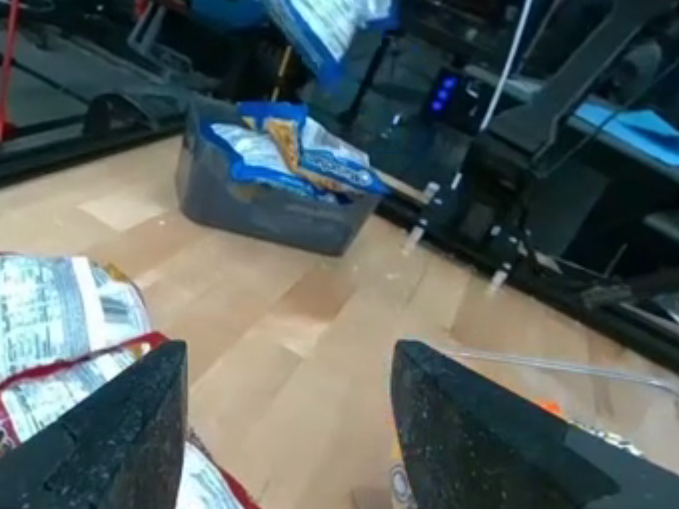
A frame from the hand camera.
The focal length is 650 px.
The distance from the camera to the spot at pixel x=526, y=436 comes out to 75 millimeters.
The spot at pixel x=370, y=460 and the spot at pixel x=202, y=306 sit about 168 millimeters from each other.
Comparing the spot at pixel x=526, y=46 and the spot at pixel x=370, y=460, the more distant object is the spot at pixel x=526, y=46.
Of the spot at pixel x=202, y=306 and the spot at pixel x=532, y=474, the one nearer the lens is the spot at pixel x=532, y=474.
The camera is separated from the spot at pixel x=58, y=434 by 67 millimeters.
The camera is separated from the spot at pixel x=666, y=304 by 935 millimeters.
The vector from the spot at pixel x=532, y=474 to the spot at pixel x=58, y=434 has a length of 50 millimeters.
